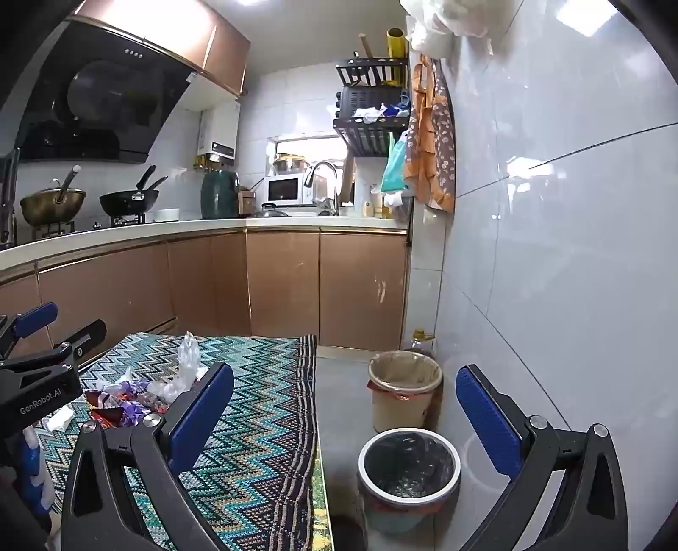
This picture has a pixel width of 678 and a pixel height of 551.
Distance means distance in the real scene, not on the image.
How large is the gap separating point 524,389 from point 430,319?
85.2 cm

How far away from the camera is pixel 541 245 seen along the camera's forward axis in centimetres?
29.8

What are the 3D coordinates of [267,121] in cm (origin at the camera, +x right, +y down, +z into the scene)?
(-64.9, -138.4, 177.7)

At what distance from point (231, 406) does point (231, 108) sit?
6.868 ft

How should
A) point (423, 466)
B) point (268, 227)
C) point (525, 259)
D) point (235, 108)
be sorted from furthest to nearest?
point (235, 108)
point (268, 227)
point (423, 466)
point (525, 259)

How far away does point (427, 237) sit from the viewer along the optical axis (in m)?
1.064

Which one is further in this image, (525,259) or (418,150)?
(418,150)

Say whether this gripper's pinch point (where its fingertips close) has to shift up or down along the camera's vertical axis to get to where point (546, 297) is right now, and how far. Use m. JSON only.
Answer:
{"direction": "up", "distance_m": 0.025}

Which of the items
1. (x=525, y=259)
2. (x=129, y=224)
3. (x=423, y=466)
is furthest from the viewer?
(x=129, y=224)

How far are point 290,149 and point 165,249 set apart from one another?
1.467 metres

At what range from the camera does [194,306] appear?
3.395 feet

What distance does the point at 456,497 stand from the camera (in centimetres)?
43.6

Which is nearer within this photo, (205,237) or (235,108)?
(205,237)

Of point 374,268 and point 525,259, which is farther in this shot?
point 374,268

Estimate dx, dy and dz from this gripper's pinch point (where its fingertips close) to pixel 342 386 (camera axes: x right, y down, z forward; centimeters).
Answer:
(-1.6, 45.0, 111.2)

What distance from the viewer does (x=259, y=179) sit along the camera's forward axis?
1.894 metres

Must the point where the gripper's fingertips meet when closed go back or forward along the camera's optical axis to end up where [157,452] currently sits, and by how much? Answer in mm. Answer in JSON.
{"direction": "back", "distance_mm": 81}

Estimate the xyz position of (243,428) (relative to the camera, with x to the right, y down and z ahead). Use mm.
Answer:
(-168, 230, 364)

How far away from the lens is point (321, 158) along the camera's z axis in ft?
6.156

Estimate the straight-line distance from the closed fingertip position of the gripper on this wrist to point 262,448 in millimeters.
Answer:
310

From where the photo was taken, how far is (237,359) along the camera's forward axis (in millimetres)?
575

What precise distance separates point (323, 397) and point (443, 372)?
0.578 m

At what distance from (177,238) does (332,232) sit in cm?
75.3

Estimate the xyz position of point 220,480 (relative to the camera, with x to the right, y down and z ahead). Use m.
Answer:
(-0.169, 0.259, 0.253)

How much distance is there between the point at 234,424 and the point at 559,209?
58.5cm

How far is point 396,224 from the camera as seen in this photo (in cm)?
123.9

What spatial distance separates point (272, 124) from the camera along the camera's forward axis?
5.838 feet
